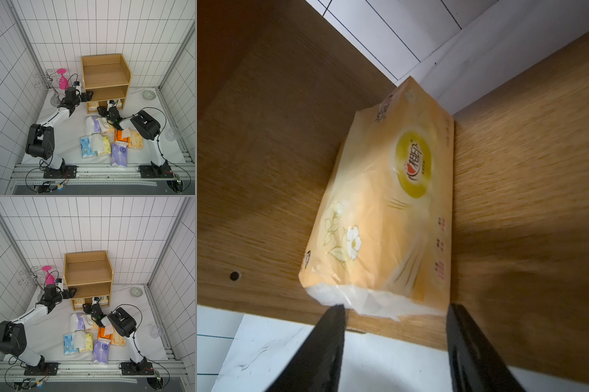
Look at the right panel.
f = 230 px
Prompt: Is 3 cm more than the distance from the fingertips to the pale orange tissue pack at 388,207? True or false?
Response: false

